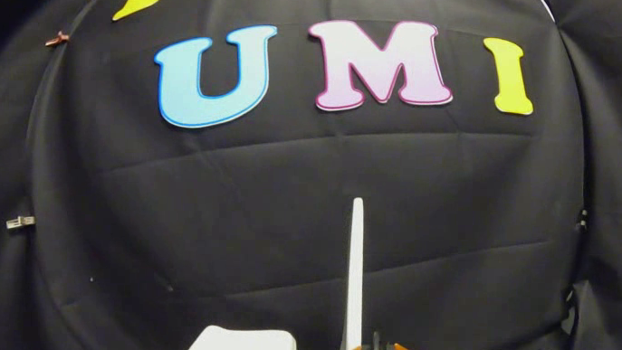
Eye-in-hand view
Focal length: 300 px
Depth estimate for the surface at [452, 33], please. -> 75.9 cm.
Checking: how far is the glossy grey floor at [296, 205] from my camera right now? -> This photo doesn't show any glossy grey floor.
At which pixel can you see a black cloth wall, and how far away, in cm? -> [245, 201], 70.0 cm
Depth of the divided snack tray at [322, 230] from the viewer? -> No divided snack tray in view, so I can't say.
